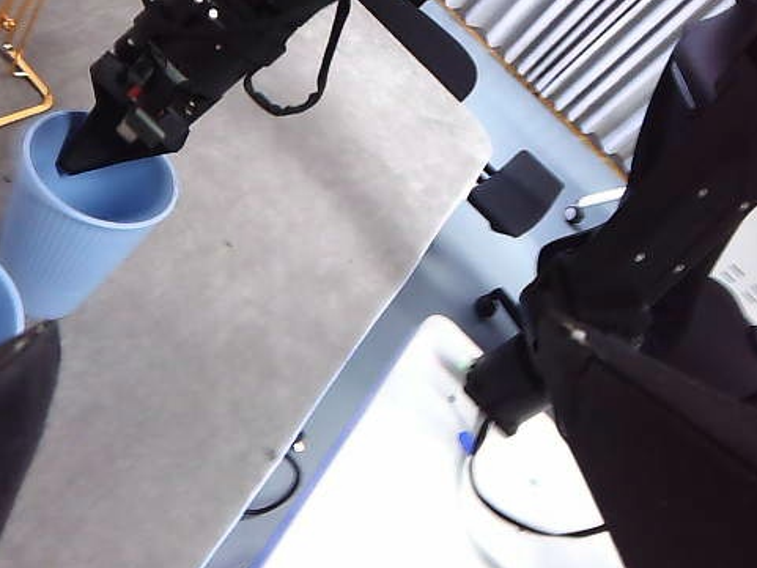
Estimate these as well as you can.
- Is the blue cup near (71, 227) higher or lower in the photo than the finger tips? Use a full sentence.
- The blue cup near (71, 227) is higher in the photo.
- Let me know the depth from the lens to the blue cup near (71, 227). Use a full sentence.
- In this image, the depth of the blue cup near (71, 227) is roughly 14.2 inches.
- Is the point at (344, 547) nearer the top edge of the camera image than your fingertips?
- No.
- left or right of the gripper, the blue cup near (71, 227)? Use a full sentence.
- Horizontally, the blue cup near (71, 227) is offset from the gripper to the left.
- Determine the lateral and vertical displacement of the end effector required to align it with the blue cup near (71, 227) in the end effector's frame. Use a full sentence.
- In the end effector's frame, pointing the fingers straight at the blue cup near (71, 227) calls for a shift of 4.5 inches to the left and 2.7 inches down.
